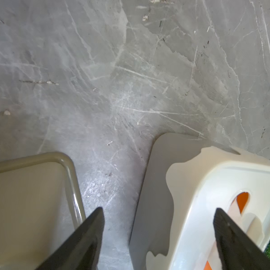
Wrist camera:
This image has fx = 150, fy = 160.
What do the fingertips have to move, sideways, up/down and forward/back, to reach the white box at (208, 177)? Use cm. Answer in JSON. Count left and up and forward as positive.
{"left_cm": -4.2, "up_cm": 0.2, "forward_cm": 3.1}
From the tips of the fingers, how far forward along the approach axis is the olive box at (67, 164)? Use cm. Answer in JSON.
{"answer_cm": 6.6}
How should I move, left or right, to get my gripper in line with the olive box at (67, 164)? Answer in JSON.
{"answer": "left"}
